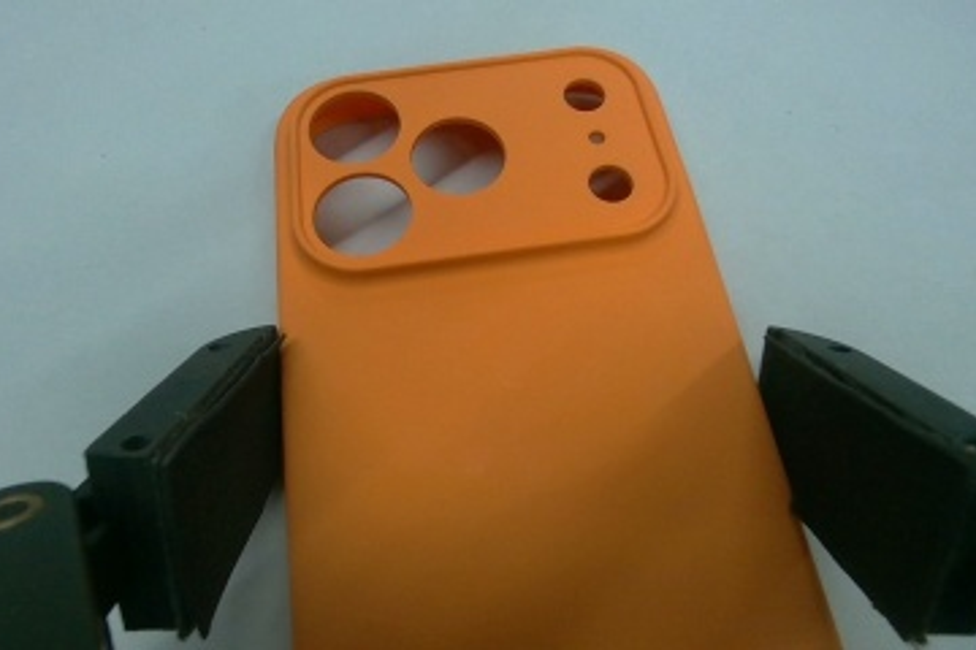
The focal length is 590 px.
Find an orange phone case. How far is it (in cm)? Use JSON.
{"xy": [540, 496], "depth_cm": 8.0}
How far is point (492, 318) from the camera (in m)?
0.086
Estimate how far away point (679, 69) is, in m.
0.131
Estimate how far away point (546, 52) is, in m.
0.101
